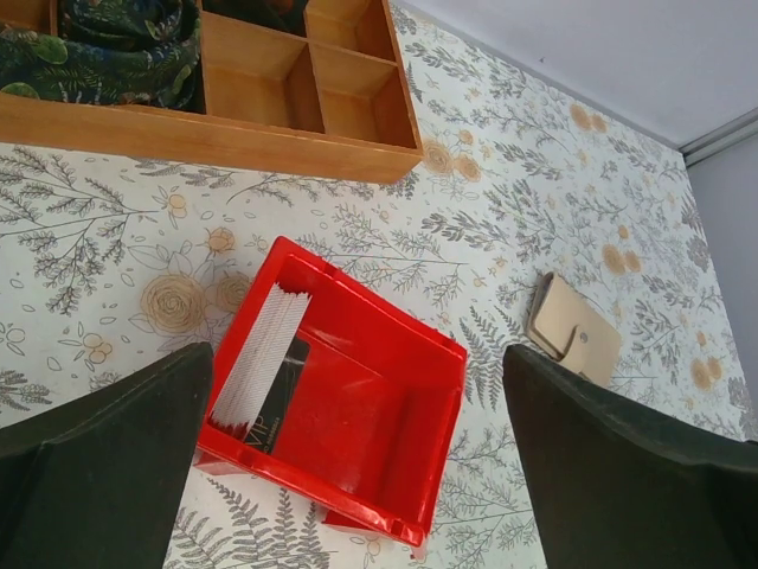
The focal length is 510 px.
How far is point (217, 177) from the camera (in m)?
0.36
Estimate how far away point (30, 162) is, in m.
0.30
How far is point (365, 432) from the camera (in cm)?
35.8
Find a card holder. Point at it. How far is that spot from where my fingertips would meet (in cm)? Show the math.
Where the fingertips would meet: at (358, 354), depth: about 14.9 cm
Card holder: at (571, 331), depth: about 48.6 cm
Forward = object depth - fingertip depth = 48.6 - 14.9 = 33.7 cm
Right of the fingertips: about 19.9 cm
Down from the fingertips: about 2.1 cm
Total distance = sqrt(forward^2 + right^2 + down^2) = sqrt(33.7^2 + 19.9^2 + 2.1^2) = 39.2 cm
